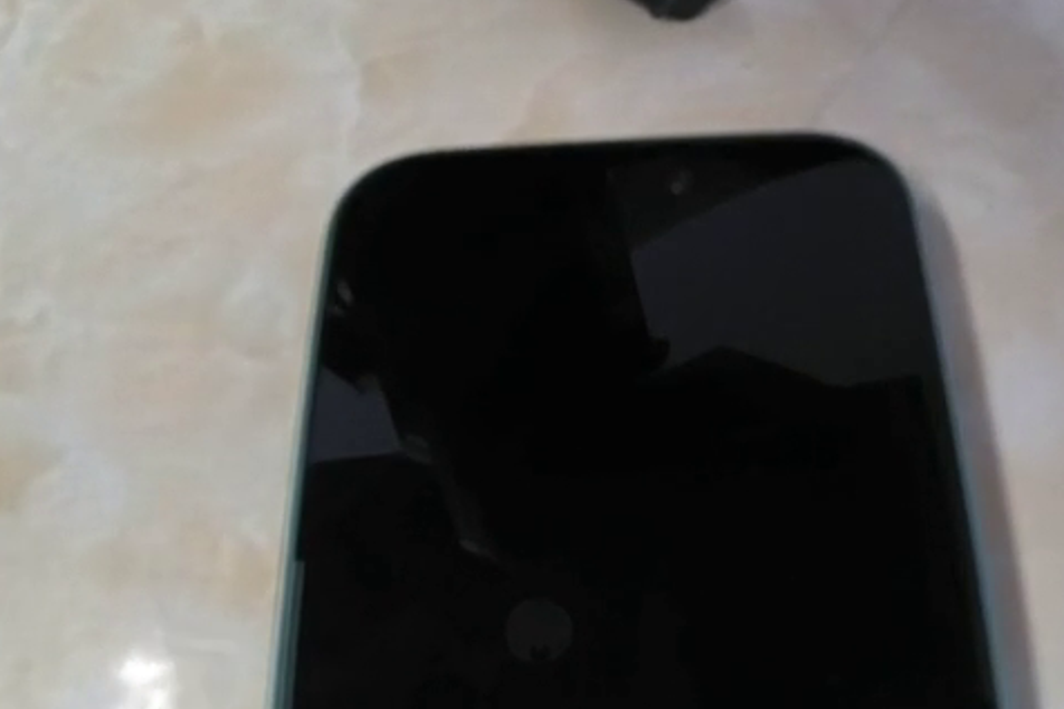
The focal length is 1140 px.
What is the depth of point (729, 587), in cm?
11.3
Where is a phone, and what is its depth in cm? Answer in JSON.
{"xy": [638, 698], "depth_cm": 10.8}
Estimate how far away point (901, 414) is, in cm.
12.0
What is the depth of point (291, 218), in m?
0.157
